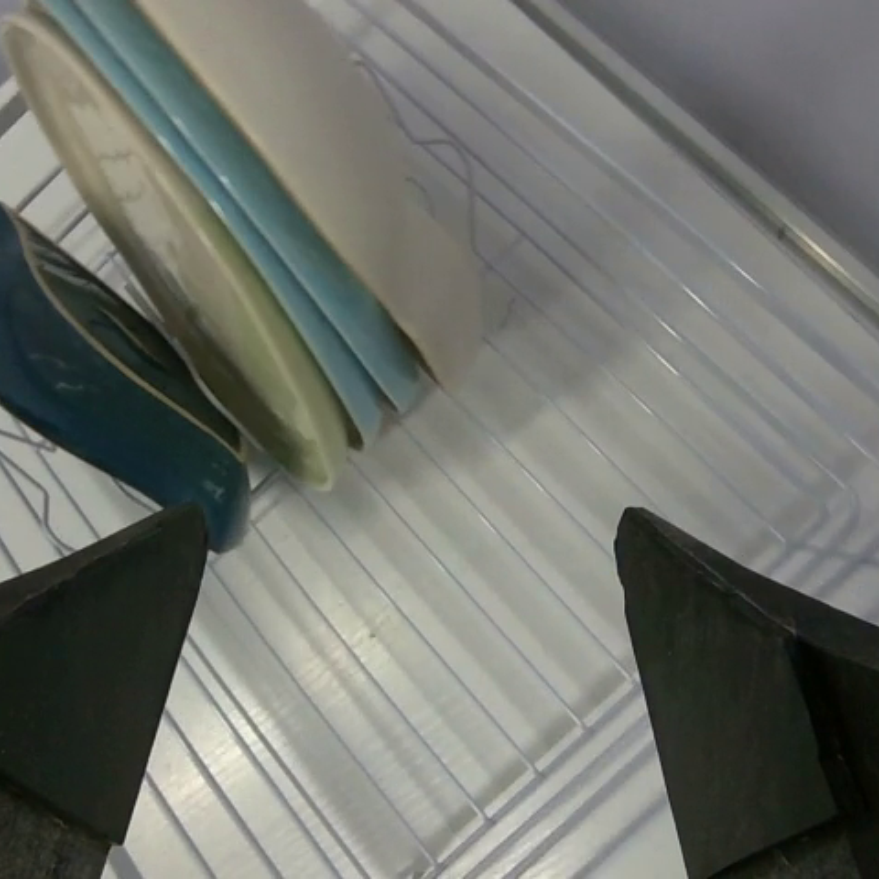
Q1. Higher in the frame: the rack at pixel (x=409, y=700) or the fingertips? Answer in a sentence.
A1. The fingertips are higher in the frame.

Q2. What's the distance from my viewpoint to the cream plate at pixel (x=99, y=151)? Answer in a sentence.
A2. Judging by eye, the cream plate at pixel (x=99, y=151) is 0.299 meters from the camera.

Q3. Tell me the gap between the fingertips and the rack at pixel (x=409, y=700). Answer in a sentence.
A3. From the end effector fingertips to the rack it is 0.230 meters.

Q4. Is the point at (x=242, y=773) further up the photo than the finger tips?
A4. No.

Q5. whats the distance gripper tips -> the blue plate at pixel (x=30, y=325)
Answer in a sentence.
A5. Right now, the blue plate at pixel (x=30, y=325) is 0.198 meters from the gripper tips.

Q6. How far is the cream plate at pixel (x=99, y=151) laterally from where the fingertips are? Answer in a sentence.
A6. To be in line with the cream plate at pixel (x=99, y=151), the fingertips should slide 0.137 meters to the left.

